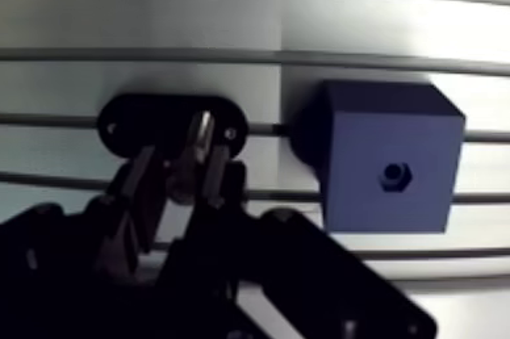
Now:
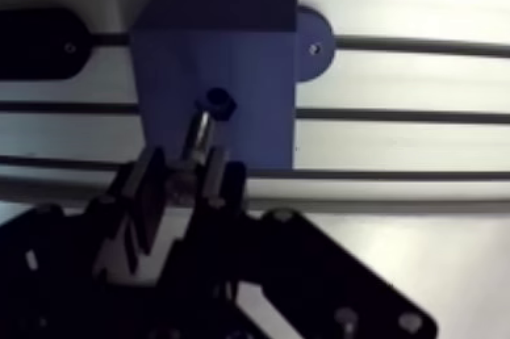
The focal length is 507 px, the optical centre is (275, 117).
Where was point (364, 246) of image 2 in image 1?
[460, 319]
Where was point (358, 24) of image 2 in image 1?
[474, 121]
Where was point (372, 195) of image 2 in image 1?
[469, 271]
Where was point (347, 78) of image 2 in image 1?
[461, 167]
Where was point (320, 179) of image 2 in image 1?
[428, 259]
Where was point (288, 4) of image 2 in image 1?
[441, 99]
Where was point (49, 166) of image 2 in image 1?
hidden
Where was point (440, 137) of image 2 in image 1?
out of view
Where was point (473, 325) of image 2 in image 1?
out of view
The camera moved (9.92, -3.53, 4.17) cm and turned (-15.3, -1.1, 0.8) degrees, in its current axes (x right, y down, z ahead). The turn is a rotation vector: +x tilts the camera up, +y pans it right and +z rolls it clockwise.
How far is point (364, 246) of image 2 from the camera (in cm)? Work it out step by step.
Match in image 1: (460, 319)
Lens distortion: too large to triangulate
Depth by eye ~ 37.2 cm
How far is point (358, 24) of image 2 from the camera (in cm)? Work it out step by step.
Match in image 1: (474, 121)
Lens distortion: too large to triangulate
Depth by eye ~ 28.1 cm
